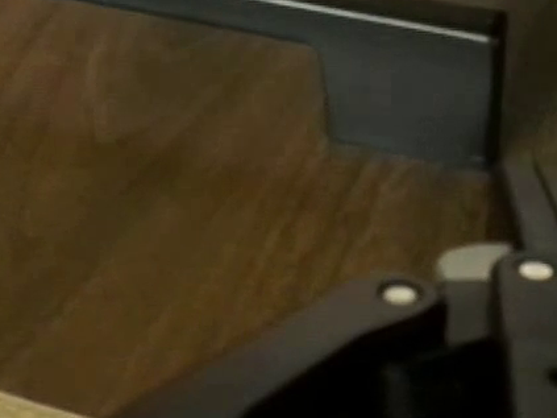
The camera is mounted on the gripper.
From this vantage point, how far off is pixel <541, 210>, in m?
0.146
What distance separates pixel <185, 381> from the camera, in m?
0.106
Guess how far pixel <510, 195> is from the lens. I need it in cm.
15.3
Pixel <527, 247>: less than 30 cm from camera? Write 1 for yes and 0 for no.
1
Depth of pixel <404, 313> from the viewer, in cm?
11.7
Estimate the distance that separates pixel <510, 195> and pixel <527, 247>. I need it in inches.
0.7
